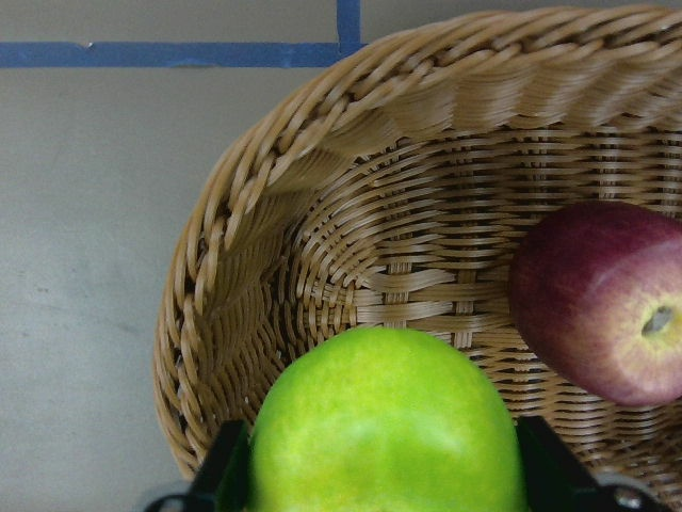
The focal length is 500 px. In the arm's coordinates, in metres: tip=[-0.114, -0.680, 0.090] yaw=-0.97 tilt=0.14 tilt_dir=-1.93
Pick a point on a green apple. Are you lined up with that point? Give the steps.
Green apple: at (372, 395)
Going straight down, the gripper lands at: (353, 335)
Gap right in the picture ≈ -0.005 m (measured parallel to the ground, though from here the point appears right of the landing spot)
Gap up in the picture ≈ 0.028 m (measured parallel to the ground, though from here the point appears below the landing spot)
Picture right, in the arm's axes = (cos(yaw), sin(yaw)) = (cos(-0.97), sin(-0.97)) = (0.565, -0.825)
Picture up, in the arm's axes = (-sin(yaw), cos(yaw)) = (0.825, 0.565)
Move = gap right * picture right + gap up * picture up = -0.005 * (0.565, -0.825) + 0.028 * (0.825, 0.565) = (0.020, 0.020) m
New position = tip + move = (-0.114, -0.680) + (0.020, 0.020) = (-0.094, -0.660) m
Length of the move = sqrt(0.020^2 + 0.020^2) = 0.028 m
Lined up (within 0.02 m)? 0.028 >= 0.02, so no
